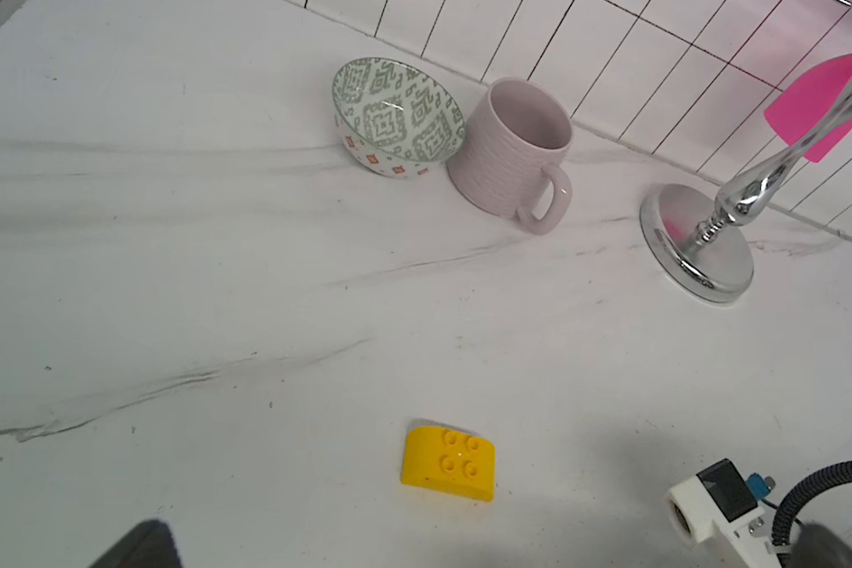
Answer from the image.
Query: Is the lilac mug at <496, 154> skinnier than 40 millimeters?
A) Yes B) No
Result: B
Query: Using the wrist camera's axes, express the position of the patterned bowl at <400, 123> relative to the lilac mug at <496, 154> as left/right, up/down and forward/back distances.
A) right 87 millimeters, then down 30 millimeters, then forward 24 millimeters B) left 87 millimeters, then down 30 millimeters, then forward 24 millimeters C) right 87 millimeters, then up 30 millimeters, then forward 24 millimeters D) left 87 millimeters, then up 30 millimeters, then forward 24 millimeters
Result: D
